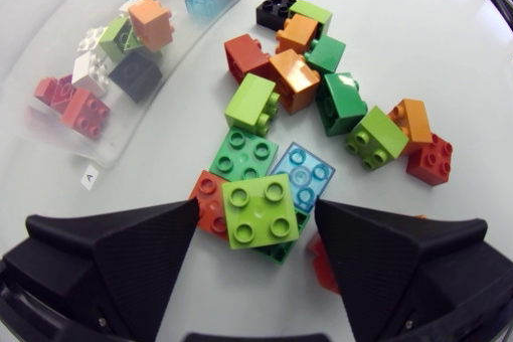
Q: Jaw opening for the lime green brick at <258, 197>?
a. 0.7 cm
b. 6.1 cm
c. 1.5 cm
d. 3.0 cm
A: d.
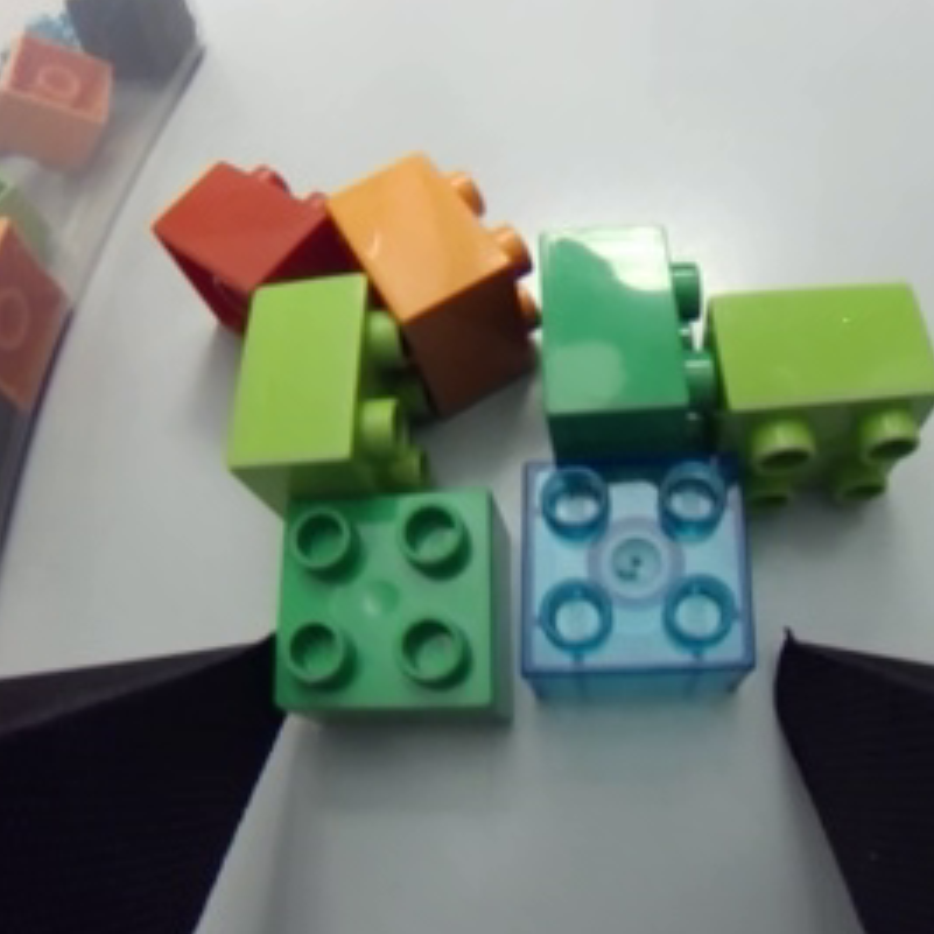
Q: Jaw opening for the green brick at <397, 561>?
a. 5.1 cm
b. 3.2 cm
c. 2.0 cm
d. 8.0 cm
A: b.
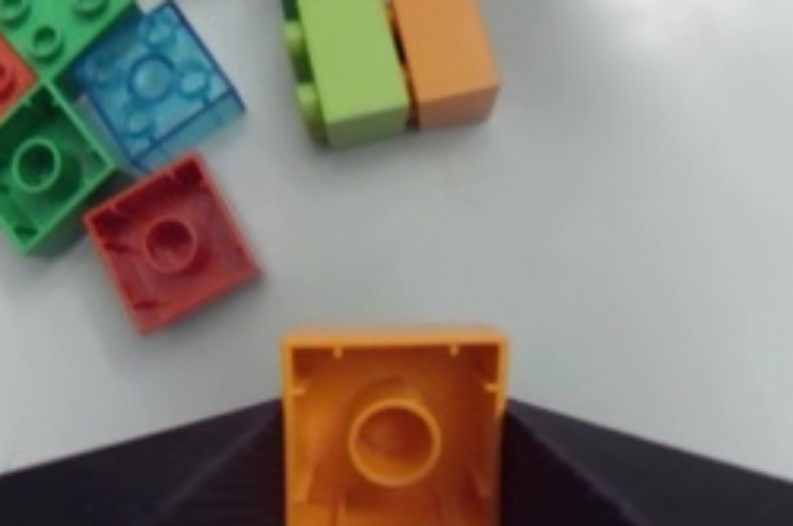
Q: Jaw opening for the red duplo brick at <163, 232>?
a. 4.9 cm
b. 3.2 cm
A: b.
